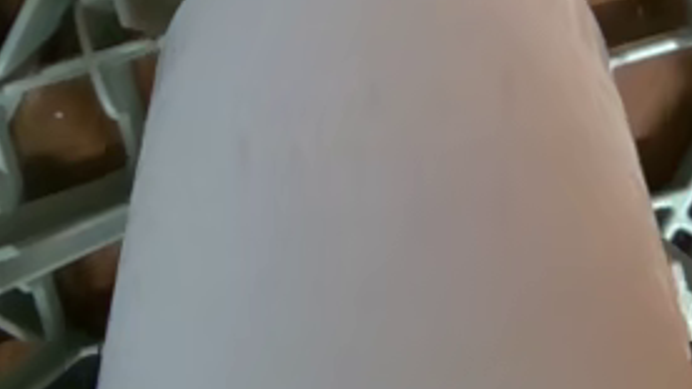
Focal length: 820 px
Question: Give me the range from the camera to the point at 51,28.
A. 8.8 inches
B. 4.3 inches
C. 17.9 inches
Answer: A.

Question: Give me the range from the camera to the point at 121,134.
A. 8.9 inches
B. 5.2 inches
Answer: A.

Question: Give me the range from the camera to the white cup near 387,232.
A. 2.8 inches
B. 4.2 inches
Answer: A.

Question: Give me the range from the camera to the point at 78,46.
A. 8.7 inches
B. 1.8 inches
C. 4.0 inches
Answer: A.

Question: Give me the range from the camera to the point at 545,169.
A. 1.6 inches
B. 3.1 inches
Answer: B.

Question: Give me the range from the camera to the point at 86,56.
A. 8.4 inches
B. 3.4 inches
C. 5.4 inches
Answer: A.

